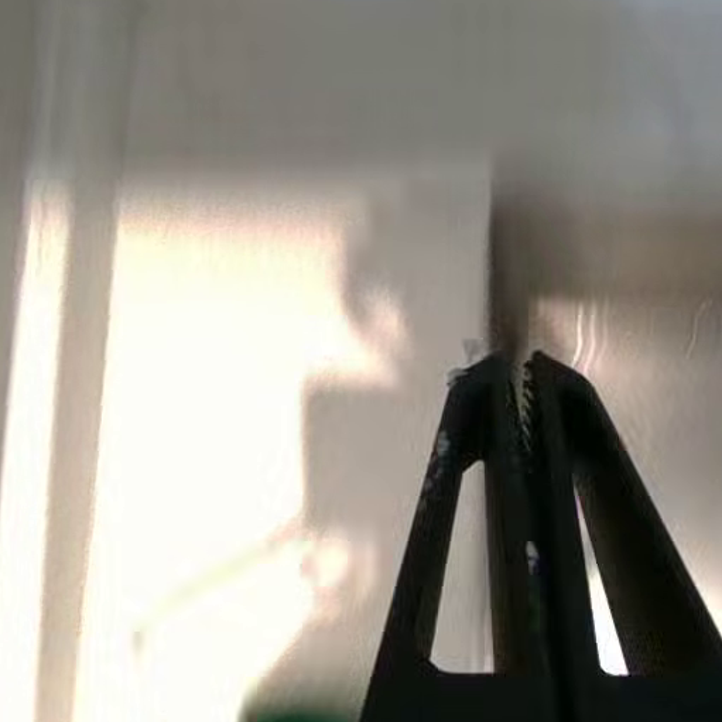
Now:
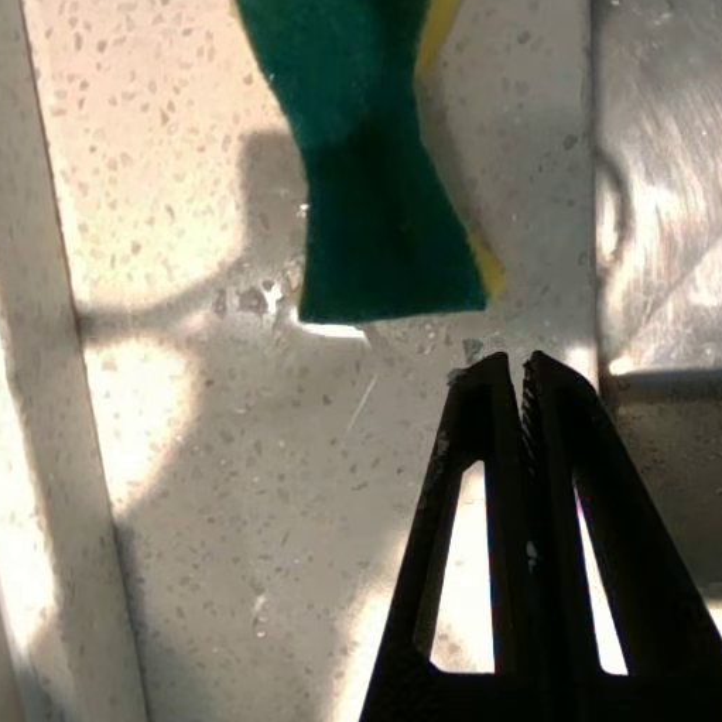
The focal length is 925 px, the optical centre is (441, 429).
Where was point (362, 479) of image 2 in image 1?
out of view
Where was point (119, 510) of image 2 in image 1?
out of view
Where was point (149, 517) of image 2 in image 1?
out of view
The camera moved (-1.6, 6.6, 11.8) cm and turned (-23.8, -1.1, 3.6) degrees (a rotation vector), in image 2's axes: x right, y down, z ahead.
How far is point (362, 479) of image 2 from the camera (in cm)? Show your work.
In image 1: out of view, so can't triangulate
Depth ≈ 28.8 cm
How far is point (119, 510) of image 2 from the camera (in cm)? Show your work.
In image 1: out of view, so can't triangulate
Depth ≈ 29.7 cm
